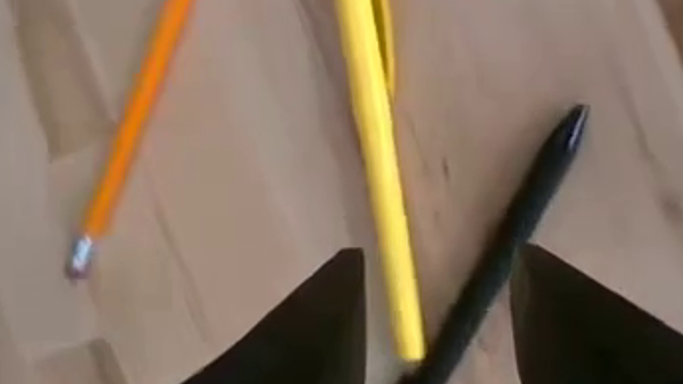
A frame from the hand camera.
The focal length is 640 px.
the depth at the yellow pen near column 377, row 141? 19.6 cm
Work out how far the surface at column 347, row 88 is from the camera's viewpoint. 20.6 cm
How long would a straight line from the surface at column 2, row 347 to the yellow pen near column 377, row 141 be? 18.4 cm
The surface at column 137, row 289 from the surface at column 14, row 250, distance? 5.7 cm
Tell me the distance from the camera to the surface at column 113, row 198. 24.0 cm
